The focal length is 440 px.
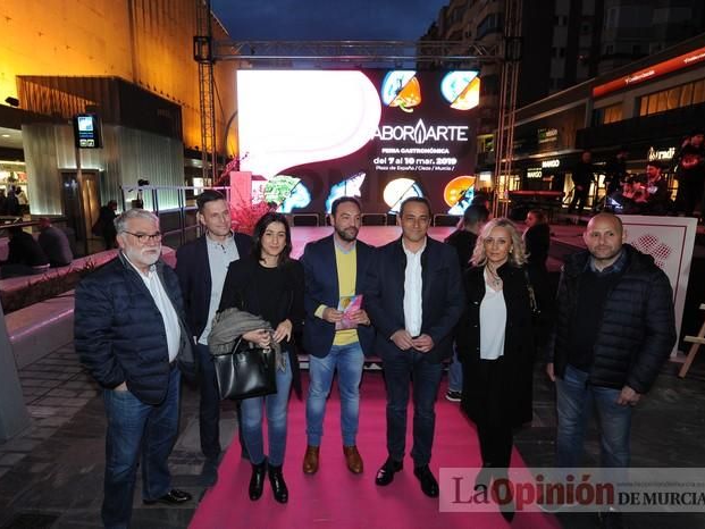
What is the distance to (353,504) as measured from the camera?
9.33ft

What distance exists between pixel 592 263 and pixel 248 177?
899 cm

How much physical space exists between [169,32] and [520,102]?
3224cm

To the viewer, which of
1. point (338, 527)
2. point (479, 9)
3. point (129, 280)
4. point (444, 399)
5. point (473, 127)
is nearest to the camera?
point (129, 280)

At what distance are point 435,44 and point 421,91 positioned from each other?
1.16 metres

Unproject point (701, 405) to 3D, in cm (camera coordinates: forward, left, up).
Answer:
(430, -330, -134)

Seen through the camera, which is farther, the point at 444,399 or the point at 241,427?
the point at 444,399

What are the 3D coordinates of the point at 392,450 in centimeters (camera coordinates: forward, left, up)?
(306, -27, -128)

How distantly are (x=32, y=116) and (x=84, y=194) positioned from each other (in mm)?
3208

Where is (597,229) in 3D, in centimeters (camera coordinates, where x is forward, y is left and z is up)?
(254, -138, 19)

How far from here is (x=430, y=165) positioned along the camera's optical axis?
12336mm

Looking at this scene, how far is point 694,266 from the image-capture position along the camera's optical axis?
22.0ft

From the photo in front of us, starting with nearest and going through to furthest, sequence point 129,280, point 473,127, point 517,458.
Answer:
point 129,280
point 517,458
point 473,127

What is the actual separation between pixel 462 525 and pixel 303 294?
172 cm

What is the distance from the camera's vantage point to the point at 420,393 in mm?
2922

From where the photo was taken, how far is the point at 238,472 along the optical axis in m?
3.13

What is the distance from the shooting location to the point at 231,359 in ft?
8.35

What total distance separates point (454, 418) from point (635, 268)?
2.13 meters

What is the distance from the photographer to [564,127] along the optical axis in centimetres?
3465

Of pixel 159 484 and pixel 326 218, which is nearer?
pixel 159 484

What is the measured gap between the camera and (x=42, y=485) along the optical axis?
2.91m

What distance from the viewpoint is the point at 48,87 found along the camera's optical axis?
1664 cm

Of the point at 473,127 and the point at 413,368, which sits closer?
the point at 413,368
